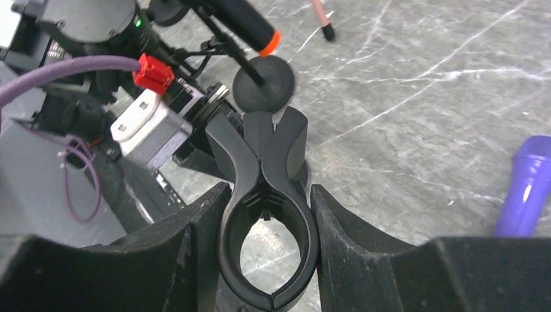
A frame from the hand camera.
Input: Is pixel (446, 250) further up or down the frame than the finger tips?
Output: Pixel (446, 250) is further down in the frame.
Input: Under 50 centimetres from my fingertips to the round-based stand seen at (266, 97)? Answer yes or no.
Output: Yes
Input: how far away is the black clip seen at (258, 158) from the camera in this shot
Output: The depth is 13.9 centimetres.
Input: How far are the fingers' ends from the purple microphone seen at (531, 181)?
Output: About 33.8 centimetres straight-line.
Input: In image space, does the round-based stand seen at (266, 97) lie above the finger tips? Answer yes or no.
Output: Yes.
